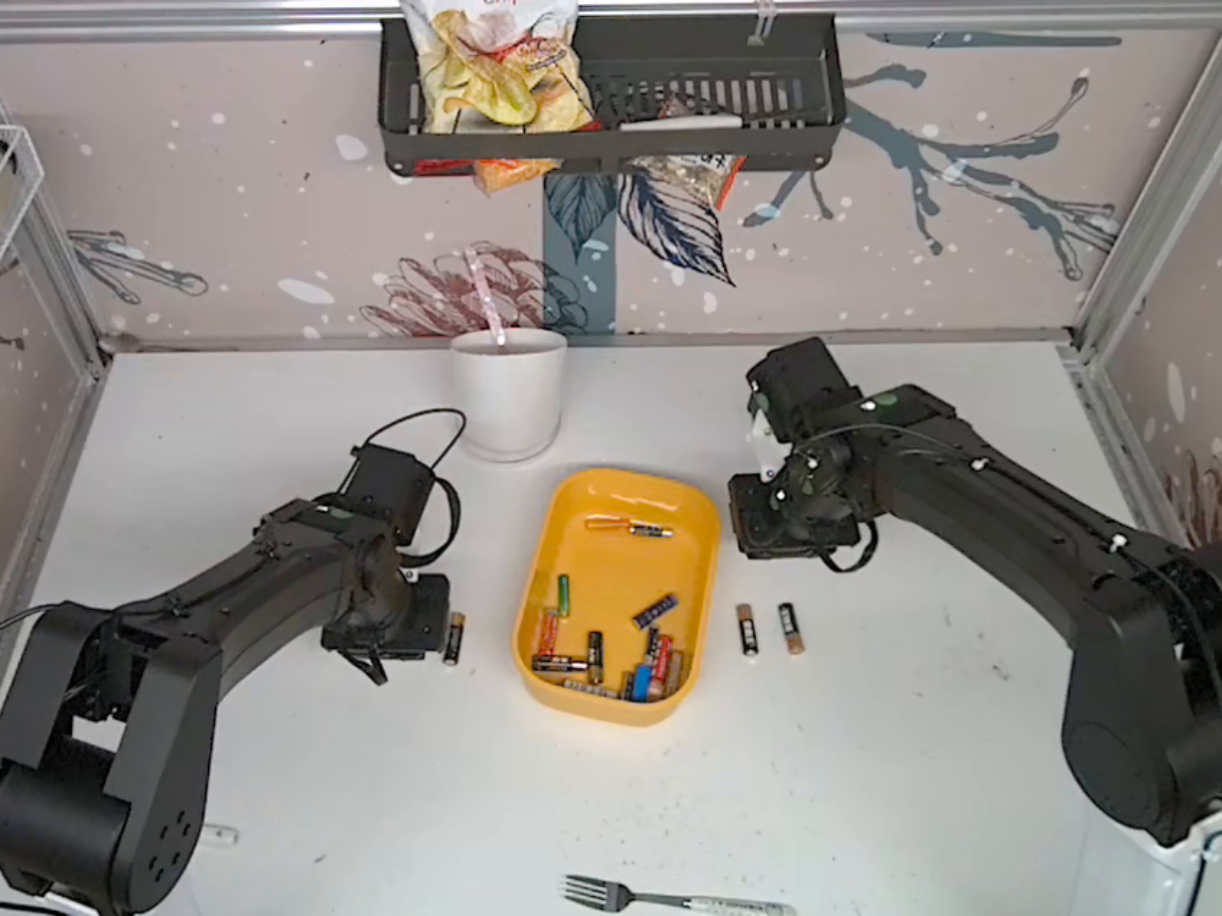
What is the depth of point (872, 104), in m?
1.08
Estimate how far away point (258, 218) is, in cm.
117.2
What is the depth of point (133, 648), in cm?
52.6
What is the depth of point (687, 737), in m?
0.92
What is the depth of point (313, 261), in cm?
121.0
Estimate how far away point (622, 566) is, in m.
1.04
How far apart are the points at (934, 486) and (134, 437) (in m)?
0.86
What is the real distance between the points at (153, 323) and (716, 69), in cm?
72.4
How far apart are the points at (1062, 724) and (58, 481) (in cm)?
103.6
